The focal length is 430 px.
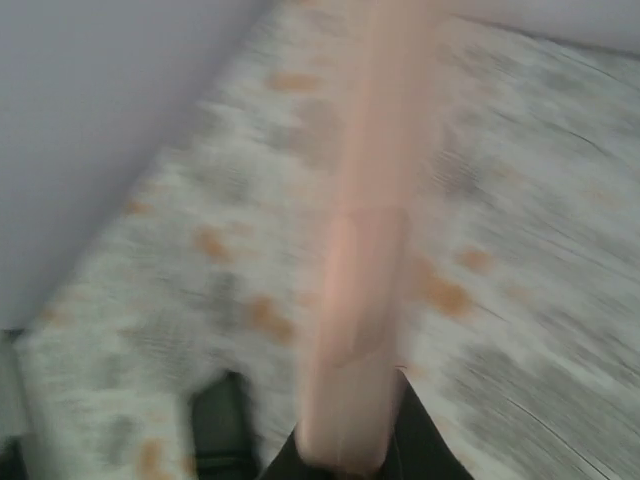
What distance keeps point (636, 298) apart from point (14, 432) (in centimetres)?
74.8

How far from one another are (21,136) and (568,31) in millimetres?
684

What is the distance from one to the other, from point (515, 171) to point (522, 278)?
0.318 feet

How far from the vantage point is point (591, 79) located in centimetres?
34.9

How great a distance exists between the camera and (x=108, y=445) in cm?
50.9

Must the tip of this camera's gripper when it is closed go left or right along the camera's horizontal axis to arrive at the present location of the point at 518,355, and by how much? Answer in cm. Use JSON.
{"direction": "right", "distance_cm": 13.6}

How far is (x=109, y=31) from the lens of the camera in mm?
619

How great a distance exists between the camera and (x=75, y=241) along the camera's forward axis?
0.738 m

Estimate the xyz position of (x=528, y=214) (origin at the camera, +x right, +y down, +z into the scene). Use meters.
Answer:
(0.171, -0.021, 0.337)

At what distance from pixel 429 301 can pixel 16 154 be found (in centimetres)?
60.5

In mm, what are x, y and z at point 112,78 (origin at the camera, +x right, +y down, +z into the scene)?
(-300, -235, 650)

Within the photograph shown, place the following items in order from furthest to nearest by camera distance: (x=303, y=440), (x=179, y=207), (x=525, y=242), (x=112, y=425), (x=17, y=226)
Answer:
(x=17, y=226) > (x=179, y=207) > (x=112, y=425) > (x=525, y=242) > (x=303, y=440)

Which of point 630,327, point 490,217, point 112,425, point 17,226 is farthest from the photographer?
point 17,226

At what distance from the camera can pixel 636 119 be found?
1.037 feet

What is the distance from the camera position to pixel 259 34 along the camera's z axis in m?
0.671

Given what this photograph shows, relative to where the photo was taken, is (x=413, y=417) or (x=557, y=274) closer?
(x=413, y=417)

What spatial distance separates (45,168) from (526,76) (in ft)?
2.144

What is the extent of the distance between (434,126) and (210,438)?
0.376 m

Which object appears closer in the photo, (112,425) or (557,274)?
(557,274)

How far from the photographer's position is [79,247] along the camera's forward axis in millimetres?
743

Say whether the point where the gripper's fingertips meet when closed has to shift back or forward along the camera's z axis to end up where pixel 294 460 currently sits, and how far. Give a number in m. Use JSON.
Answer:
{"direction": "back", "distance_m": 0.036}

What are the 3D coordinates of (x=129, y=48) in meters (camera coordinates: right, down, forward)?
(-0.273, -0.276, 0.643)

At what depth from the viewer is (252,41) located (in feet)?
2.214

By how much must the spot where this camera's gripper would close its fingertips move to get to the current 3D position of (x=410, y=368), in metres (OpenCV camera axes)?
(0.064, 0.070, 0.251)

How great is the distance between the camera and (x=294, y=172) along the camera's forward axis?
0.510 metres

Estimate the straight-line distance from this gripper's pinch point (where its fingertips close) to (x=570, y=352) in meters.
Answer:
0.255

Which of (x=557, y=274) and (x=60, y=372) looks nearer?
(x=557, y=274)
